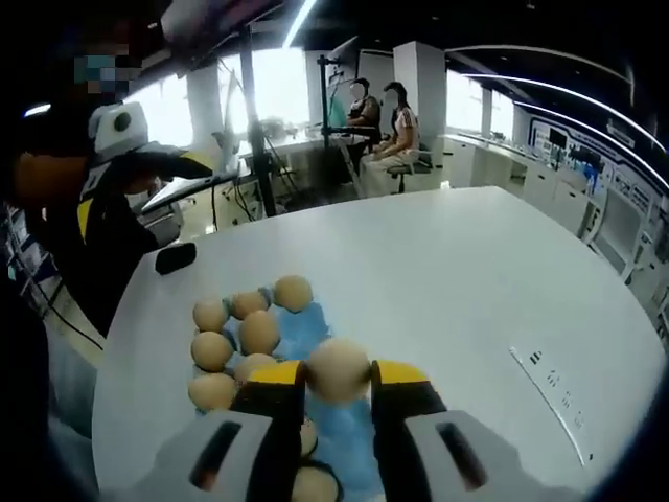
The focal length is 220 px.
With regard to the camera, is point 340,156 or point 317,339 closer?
point 317,339

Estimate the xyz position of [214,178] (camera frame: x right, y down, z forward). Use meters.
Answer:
(-0.268, -0.174, 0.409)

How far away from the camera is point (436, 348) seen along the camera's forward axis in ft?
0.666

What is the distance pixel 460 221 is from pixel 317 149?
156.6 centimetres

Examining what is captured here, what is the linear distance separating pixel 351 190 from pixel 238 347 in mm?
2182

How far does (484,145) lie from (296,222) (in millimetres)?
3103

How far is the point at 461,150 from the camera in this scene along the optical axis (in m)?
2.302

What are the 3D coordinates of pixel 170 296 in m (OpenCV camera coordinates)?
(-0.268, 0.063, 0.278)

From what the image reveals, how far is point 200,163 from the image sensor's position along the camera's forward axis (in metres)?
0.174

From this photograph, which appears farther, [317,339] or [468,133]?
[468,133]

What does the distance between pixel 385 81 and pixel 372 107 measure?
2.511 m

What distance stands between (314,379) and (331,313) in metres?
0.153

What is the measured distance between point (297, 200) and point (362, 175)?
2.303ft

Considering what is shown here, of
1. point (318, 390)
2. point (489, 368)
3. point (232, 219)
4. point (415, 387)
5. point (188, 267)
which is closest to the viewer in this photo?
point (415, 387)

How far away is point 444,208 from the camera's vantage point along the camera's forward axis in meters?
0.483

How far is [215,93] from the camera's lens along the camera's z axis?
2631 mm

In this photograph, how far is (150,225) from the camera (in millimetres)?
1157

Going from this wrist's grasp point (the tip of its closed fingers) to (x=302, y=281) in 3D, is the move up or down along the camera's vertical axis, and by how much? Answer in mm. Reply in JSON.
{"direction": "up", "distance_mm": 30}

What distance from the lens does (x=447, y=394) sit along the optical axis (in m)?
0.159

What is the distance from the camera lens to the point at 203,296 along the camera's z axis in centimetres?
28.0

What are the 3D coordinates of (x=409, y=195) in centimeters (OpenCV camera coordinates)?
(19.3, -16.7, 55.2)

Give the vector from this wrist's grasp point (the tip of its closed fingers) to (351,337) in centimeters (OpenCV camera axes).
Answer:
(0.4, 3.0, 9.8)

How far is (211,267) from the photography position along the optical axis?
33.7 cm

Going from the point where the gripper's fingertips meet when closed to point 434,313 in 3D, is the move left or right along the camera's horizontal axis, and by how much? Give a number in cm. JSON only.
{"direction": "right", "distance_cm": 10.6}

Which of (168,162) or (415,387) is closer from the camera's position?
(415,387)

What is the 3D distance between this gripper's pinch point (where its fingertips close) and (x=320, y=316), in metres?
0.091

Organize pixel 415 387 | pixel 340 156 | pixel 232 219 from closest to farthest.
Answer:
pixel 415 387 < pixel 340 156 < pixel 232 219
